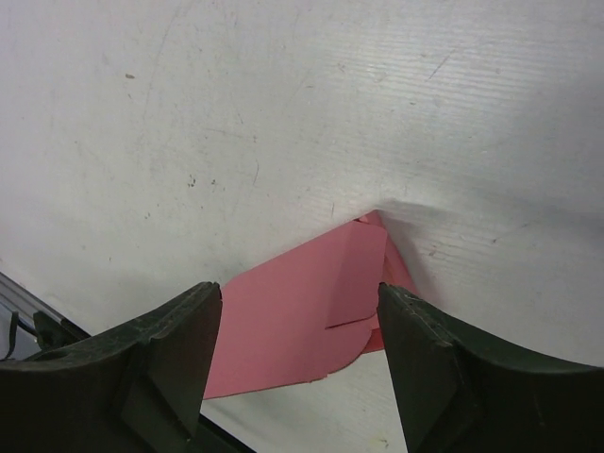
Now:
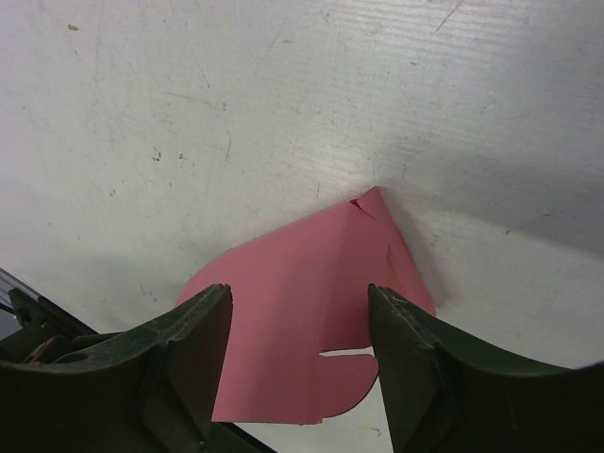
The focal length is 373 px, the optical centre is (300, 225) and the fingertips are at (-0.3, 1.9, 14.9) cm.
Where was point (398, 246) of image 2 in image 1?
[395, 259]
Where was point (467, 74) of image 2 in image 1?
[454, 111]
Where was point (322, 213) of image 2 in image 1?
[335, 229]
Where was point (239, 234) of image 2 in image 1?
[261, 251]
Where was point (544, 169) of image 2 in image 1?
[520, 186]
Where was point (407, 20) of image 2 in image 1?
[406, 70]
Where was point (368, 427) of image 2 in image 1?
[376, 438]
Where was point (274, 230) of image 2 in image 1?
[293, 246]
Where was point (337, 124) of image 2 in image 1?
[350, 152]
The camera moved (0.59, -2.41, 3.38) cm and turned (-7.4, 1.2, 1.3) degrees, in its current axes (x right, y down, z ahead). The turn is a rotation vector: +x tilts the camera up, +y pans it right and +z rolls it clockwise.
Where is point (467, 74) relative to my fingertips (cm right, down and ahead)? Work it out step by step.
Match in image 1: (454, 111)
Lens distortion: small
With the camera's turn undone = (454, 111) rotated by (7.4, -1.2, -1.3) degrees = (449, 53)
Disparity in y = 53 - 74 = -21 px
Pixels from centre = 53 - 225 = -172 px
Depth = (focal length * move down - pixels from centre * move ahead) / disparity = (373 * (-2.41) - (-172) * 3.38) / (-21) = (-898.93 - (-581.36)) / (-21) = -317.57 / (-21) = 15.1 cm
Right of the camera ≈ 6.9 cm
Down from the camera ≈ -6.2 cm
Offset = (right, down, depth) - fingertips = (6.9, -6.2, 15.1) - (-0.3, 1.9, 14.9) = (7.2, -8.1, 0.2) cm
If I closed now, would that point be between the fingertips? no
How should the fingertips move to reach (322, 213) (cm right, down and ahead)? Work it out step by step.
Match in image 1: (335, 229)
Lens distortion: small
With the camera's turn undone = (335, 229) rotated by (7.4, -1.2, -1.3) degrees = (327, 180)
Disparity in y = 180 - 213 = -33 px
Pixels from centre = 180 - 225 = -45 px
Depth = (focal length * move down - pixels from centre * move ahead) / disparity = (373 * (-2.41) - (-45) * 3.38) / (-33) = (-898.93 - (-152.1)) / (-33) = -746.83 / (-33) = 22.6 cm
Right of the camera = (x - centre x) * depth / focal length = (322 - 300) * 22.6 / 373 = 1.3 cm
Down from the camera = (y - centre y) * depth / focal length = (213 - 225) * 22.6 / 373 = -0.7 cm
Offset = (right, down, depth) - fingertips = (1.3, -0.7, 22.6) - (-0.3, 1.9, 14.9) = (1.6, -2.6, 7.7) cm
If I closed now, would that point be between the fingertips? no
